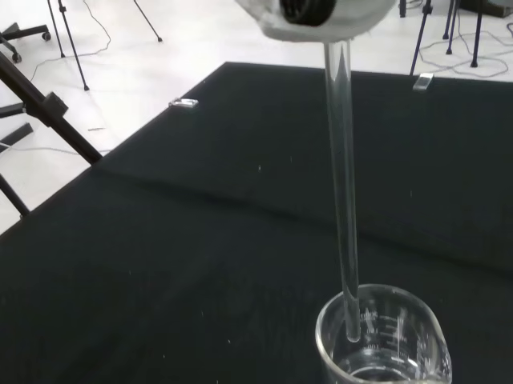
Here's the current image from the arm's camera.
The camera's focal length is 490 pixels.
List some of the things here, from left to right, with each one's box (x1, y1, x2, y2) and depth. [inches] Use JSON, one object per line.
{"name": "black tripod", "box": [0, 54, 102, 216], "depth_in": 25.1}
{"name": "black office chair base", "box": [0, 22, 51, 64], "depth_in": 138.3}
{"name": "clear glass beaker", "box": [315, 285, 452, 384], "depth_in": 12.1}

